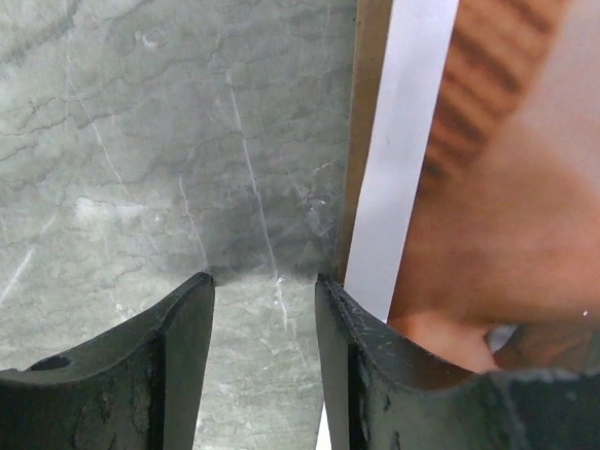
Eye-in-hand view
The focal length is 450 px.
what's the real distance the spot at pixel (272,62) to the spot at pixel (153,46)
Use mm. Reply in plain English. The spot at pixel (272,62) and the spot at pixel (153,46) are 32 millimeters apart.
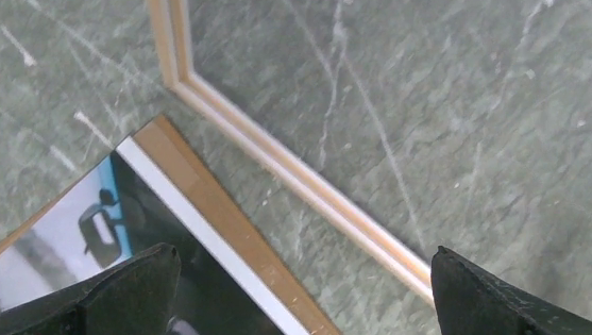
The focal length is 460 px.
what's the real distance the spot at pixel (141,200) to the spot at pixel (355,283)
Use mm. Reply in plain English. The spot at pixel (141,200) and the spot at pixel (355,283) are 210 millimeters apart.
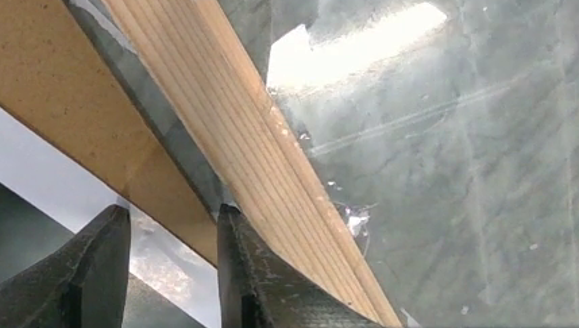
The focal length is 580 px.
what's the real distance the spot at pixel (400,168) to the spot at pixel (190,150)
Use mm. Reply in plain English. The spot at pixel (400,168) and the spot at pixel (190,150) are 59 millimeters apart.
